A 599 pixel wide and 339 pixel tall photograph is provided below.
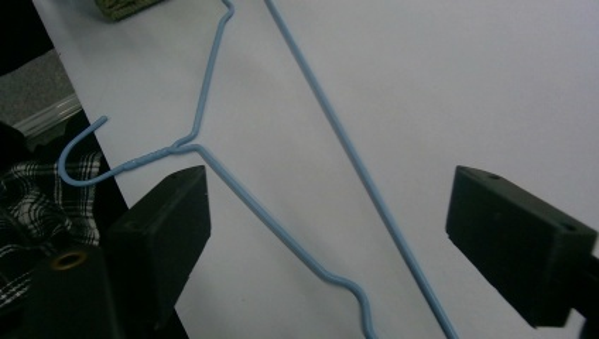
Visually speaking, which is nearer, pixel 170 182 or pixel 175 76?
pixel 170 182

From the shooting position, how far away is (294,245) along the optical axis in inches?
7.49

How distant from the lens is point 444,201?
7.71 inches

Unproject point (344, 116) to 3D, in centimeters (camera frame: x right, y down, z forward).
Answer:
(3.4, -3.9, 23.0)

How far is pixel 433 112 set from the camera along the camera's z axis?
226 millimetres

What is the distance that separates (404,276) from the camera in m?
0.178

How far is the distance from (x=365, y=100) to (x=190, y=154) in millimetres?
137

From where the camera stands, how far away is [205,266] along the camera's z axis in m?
0.188

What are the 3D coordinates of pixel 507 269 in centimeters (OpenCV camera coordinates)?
(5.2, 2.5, 7.6)

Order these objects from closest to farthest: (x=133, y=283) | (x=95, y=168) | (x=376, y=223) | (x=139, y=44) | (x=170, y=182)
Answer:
(x=133, y=283)
(x=170, y=182)
(x=376, y=223)
(x=95, y=168)
(x=139, y=44)

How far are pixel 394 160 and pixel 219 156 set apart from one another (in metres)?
0.124

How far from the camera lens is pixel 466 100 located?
22.8 cm

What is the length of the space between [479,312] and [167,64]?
0.952ft

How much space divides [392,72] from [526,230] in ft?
0.653

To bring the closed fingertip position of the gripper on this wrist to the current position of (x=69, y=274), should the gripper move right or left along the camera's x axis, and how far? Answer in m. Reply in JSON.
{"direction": "left", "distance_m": 0.051}

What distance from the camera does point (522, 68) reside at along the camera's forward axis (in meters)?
0.238

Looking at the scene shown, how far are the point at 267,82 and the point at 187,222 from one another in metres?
0.187

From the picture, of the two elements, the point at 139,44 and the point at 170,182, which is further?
the point at 139,44

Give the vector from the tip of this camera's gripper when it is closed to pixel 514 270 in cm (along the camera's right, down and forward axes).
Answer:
(4.3, 1.8, -3.9)

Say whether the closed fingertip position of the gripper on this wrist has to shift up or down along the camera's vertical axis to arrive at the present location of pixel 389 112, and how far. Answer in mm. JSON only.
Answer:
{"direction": "up", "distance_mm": 49}

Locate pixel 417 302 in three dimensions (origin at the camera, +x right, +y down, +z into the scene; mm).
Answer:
(66, 75, 171)

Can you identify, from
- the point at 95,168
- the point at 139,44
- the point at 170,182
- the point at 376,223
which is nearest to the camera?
the point at 170,182

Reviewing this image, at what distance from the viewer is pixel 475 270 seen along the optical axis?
17.6 cm

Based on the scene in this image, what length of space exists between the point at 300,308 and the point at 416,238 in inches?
3.19

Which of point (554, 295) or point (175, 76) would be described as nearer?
point (554, 295)

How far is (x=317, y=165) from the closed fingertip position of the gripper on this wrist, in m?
0.101

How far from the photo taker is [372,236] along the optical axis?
18.9 cm
